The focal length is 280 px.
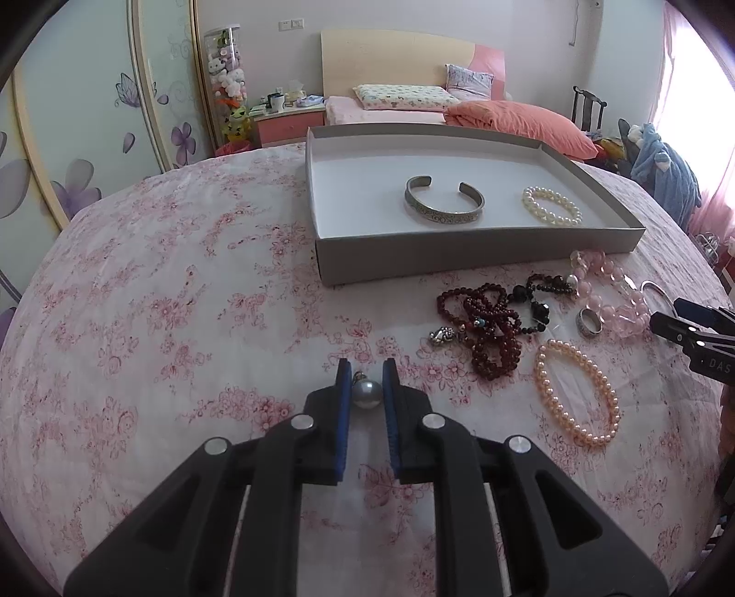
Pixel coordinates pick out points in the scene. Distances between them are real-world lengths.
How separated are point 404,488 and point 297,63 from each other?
2.237 meters

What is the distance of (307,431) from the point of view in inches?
2.78

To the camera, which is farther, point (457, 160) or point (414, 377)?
point (457, 160)

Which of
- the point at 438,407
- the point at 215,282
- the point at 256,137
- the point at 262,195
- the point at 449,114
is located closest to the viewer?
the point at 438,407

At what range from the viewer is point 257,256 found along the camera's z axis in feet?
0.581

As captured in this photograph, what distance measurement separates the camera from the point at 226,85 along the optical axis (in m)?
1.273

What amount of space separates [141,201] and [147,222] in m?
0.076

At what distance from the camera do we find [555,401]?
0.112 metres

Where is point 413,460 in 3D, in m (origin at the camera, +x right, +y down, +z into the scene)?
(0.012, 0.041, 0.063)

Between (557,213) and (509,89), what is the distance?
2.586 metres

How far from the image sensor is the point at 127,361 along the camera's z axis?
0.400 ft

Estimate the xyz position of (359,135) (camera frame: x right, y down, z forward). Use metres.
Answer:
(-0.008, -0.180, 0.272)

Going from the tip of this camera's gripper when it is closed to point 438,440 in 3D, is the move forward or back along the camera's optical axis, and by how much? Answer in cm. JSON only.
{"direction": "back", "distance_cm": 6.3}

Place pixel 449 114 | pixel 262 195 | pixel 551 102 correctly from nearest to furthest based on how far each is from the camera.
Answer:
pixel 262 195 < pixel 449 114 < pixel 551 102

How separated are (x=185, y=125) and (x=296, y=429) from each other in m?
1.892

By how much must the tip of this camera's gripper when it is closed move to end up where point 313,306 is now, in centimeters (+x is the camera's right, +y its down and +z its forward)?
(-2.8, -3.1, 2.1)

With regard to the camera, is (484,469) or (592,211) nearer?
(484,469)

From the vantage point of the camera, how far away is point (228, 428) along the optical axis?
0.351 feet

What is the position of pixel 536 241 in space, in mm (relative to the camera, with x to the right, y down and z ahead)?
(111, -38, 158)

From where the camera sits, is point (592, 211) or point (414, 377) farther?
point (592, 211)

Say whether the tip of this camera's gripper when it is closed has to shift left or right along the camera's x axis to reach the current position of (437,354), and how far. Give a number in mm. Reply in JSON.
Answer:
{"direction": "right", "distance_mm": 35}

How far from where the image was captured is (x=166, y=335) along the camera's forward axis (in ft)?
0.445

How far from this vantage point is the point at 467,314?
0.466ft

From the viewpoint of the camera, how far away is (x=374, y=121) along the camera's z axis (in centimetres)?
125.5

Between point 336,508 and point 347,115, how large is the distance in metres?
1.672

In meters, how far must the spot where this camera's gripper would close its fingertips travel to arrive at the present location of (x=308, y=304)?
0.050

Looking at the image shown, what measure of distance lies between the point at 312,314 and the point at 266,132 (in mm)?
1854
